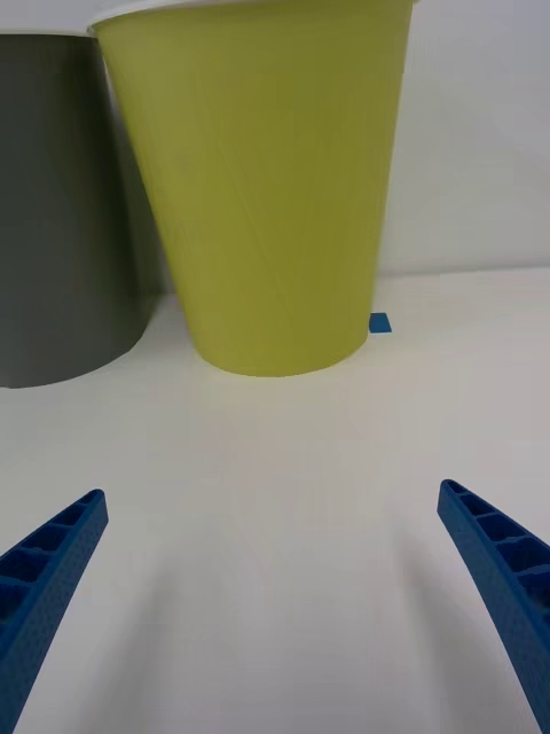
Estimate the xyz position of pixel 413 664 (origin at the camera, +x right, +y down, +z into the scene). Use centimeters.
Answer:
(5.5, 11.3, 17.1)

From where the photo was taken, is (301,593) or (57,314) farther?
(57,314)

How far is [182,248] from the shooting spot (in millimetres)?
308

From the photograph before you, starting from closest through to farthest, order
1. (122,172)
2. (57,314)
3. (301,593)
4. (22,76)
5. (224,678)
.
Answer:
(224,678) < (301,593) < (22,76) < (57,314) < (122,172)

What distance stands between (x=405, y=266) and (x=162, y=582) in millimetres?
404

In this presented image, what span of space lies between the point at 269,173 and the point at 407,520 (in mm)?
203

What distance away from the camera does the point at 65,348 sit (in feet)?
1.162

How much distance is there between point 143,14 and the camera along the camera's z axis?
21.5 centimetres

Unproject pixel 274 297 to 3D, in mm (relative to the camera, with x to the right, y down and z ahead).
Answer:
(3, -50, 310)

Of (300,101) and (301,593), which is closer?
(301,593)

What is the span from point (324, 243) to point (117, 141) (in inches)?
7.86

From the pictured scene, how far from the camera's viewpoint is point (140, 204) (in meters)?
0.440

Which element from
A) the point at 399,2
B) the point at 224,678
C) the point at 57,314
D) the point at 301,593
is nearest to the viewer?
the point at 224,678

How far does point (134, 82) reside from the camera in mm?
246

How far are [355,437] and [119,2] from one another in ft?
1.305

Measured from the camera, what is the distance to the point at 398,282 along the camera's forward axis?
0.484 metres

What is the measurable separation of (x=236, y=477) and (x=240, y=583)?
0.220 feet

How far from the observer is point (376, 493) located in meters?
0.244

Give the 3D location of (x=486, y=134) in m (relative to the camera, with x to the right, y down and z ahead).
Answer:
(0.198, -0.216, 0.409)

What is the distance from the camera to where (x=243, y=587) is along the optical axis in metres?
0.203

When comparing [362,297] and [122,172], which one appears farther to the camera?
[122,172]

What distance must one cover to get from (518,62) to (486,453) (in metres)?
0.339

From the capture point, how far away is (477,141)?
413 millimetres
